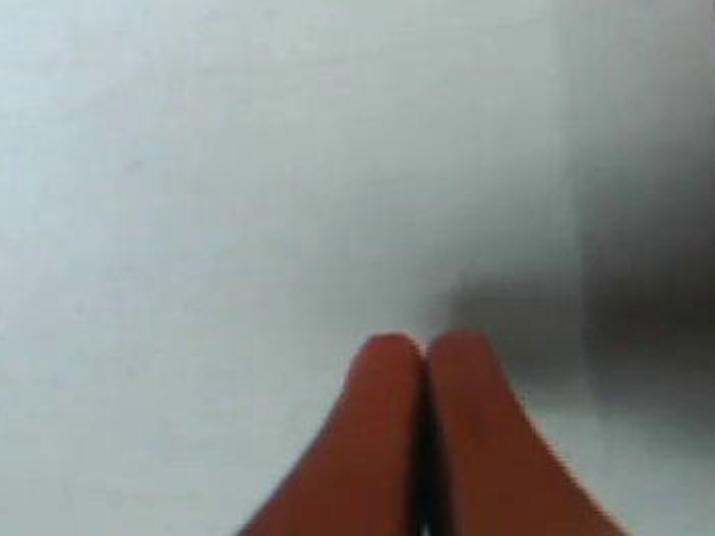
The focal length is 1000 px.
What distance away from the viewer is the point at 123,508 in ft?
0.493

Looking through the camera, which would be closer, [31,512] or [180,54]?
[180,54]

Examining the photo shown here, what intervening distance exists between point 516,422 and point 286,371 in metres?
0.051

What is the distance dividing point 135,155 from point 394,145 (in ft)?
0.107

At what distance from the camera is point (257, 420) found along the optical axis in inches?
5.63

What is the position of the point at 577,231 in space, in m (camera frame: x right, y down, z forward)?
(0.028, -0.005, 0.129)

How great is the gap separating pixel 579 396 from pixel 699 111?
43 millimetres

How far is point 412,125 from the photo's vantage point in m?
0.124

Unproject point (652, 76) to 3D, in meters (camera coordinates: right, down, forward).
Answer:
(0.036, -0.023, 0.119)

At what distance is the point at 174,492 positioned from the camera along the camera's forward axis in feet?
0.488

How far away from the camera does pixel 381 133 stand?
0.124m

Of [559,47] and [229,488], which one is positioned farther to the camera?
[229,488]

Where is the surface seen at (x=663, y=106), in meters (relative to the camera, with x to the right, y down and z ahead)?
(0.038, -0.020, 0.121)

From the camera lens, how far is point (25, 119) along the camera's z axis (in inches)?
4.97

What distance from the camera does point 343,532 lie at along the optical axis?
7.9 centimetres

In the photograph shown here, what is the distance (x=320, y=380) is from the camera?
0.459 feet

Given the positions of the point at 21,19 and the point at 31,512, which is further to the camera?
the point at 31,512

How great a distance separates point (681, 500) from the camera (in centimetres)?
14.5

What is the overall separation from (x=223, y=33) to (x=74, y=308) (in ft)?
0.141

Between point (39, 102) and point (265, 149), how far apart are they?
0.028 meters

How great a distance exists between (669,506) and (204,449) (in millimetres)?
66
